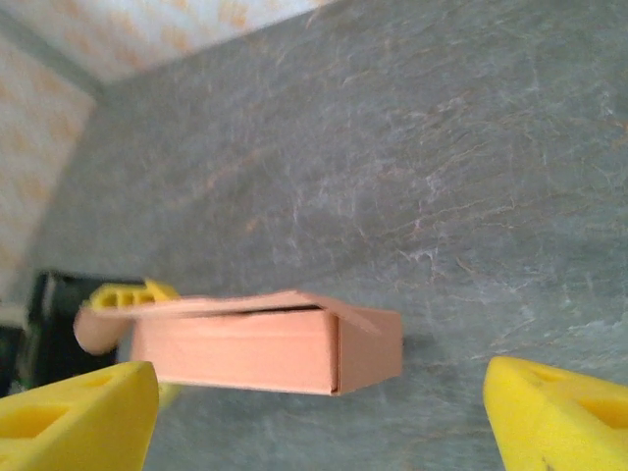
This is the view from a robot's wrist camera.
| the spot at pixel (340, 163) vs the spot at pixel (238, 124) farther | spot at pixel (238, 124) |
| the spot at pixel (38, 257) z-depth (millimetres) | 683 |
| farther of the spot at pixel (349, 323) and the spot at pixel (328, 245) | spot at pixel (328, 245) |
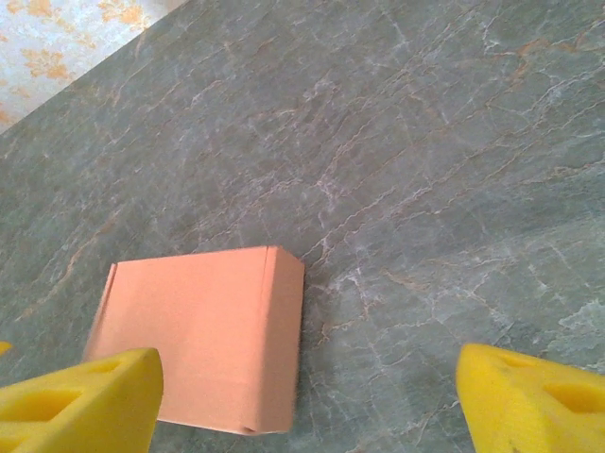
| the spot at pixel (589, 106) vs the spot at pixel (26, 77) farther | spot at pixel (26, 77) |
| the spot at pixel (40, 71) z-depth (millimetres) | 486 |
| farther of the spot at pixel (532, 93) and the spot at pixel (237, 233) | spot at pixel (237, 233) |
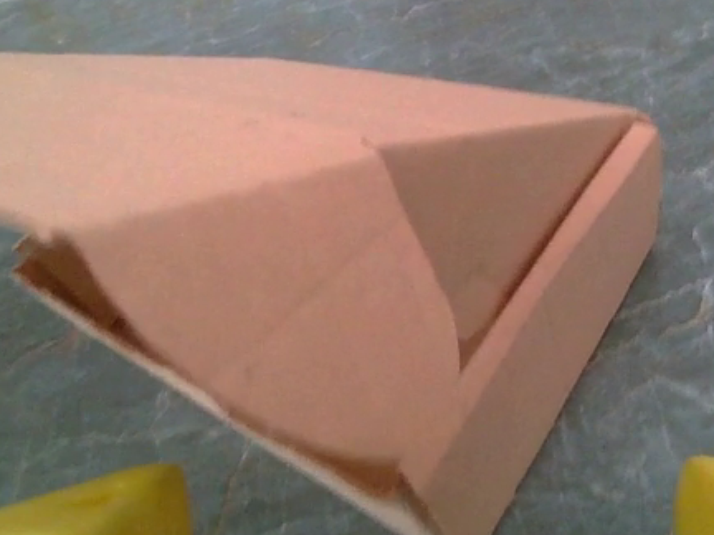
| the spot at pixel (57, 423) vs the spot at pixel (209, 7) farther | spot at pixel (209, 7) |
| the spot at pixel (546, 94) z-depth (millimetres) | 236 |
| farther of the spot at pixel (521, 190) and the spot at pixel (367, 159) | spot at pixel (521, 190) |
